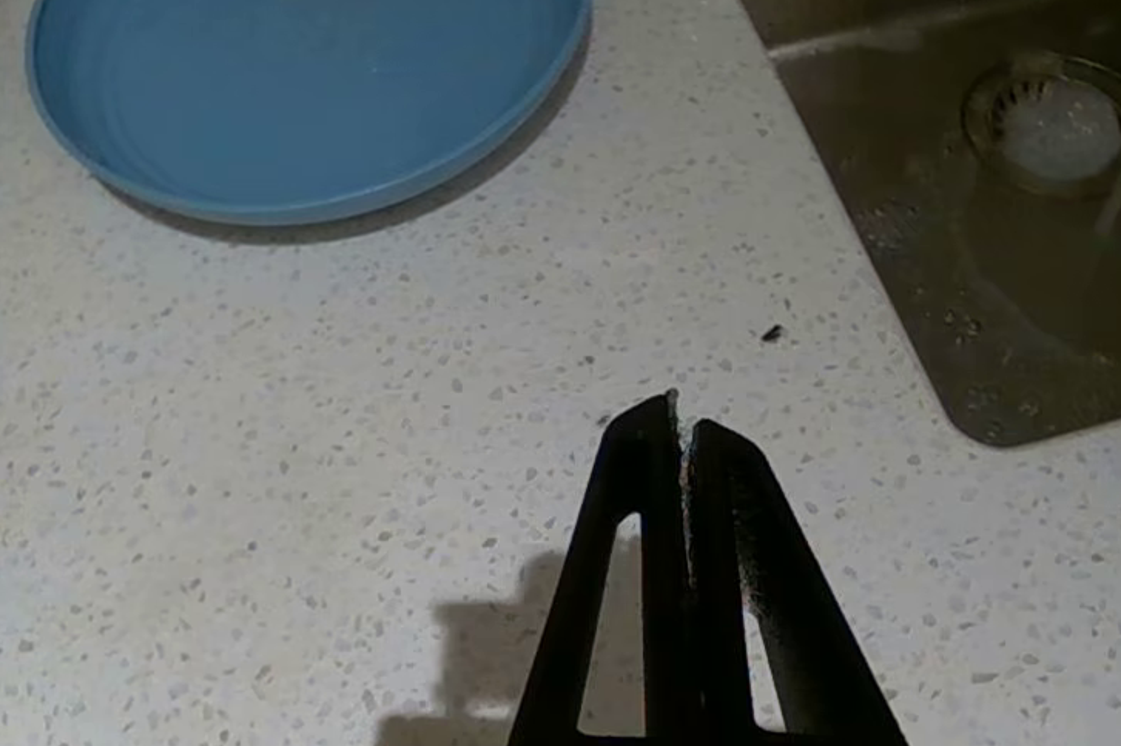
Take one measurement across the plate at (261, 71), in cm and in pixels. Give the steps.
Actual size ≈ 18.7 cm
Opposite edges: (26, 71), (574, 71)
Size in the image = 574 - 26 = 548 px
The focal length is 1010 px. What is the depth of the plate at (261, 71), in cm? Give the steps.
Depth = focal length × actual size / size in the image = 1010 × 18.7 / 548 = 34.5 cm
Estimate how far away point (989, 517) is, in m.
0.280
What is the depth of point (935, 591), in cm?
27.2
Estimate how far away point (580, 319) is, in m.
0.317
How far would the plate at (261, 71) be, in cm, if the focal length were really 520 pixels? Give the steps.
Depth = focal length × actual size / size in the image = 520 × 18.7 / 548 = 17.7 cm
